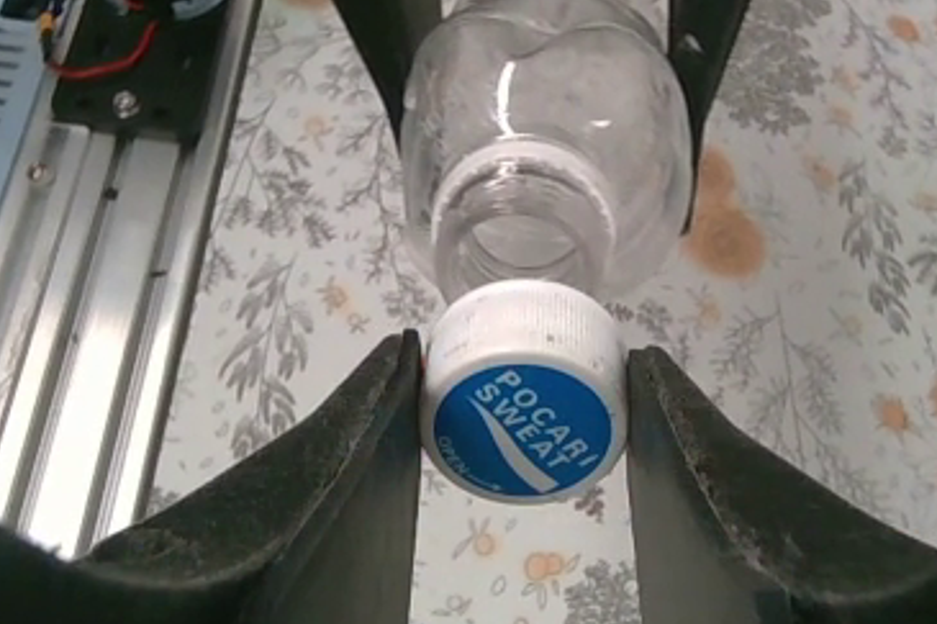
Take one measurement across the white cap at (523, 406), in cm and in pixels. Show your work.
Real size: about 3.1 cm
Endpoints: (523, 281), (523, 502)
Apparent size = 502 - 281 = 221 px
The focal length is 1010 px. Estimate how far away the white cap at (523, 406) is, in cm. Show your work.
Depth = focal length * real size / apparent size = 1010 * 3.1 / 221 = 14.2 cm
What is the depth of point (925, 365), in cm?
51.1
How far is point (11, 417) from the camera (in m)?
0.42
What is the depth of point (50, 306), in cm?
44.1
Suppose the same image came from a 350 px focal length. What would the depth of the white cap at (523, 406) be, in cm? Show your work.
Depth = focal length * real size / apparent size = 350 * 3.1 / 221 = 4.9 cm
